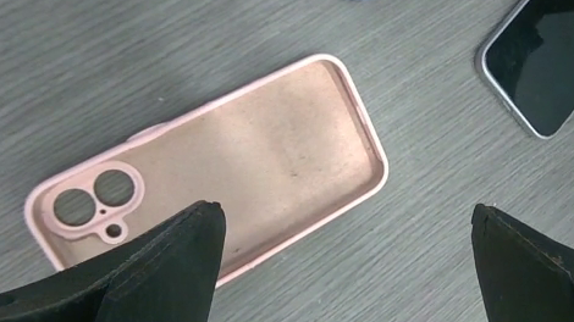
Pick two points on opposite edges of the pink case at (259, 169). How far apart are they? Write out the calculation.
True span ≈ 15.1 cm
Edges: (59, 269), (368, 115)
Span in pixels = √((368 - 59)² + (269 - 115)²) = 345 px
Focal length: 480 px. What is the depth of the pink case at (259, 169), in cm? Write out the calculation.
Distance = focal length × true span / span in pixels = 480 × 15.1 / 345 = 21.0 cm
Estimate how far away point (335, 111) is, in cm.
24.1
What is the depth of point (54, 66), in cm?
19.7
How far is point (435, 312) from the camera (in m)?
0.273
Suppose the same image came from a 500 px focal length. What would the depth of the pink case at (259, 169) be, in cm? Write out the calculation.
Distance = focal length × true span / span in pixels = 500 × 15.1 / 345 = 21.9 cm
